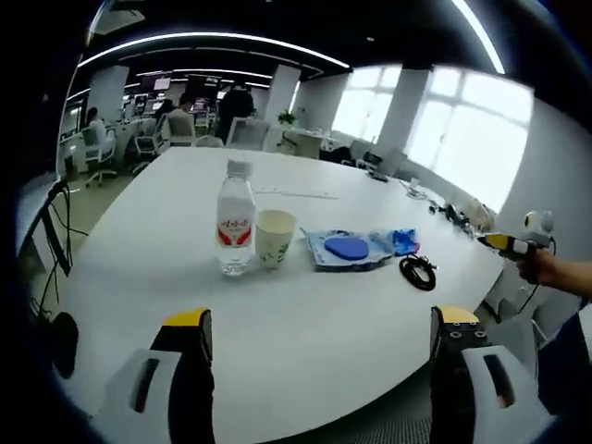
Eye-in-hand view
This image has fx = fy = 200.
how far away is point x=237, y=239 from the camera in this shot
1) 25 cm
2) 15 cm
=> 1
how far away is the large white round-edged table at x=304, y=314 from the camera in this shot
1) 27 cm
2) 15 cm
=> 1
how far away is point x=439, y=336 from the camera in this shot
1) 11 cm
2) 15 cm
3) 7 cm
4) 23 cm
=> 3
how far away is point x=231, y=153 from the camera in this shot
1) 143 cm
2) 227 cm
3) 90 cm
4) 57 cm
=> 3
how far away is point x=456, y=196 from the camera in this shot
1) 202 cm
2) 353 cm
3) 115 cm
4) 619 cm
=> 1
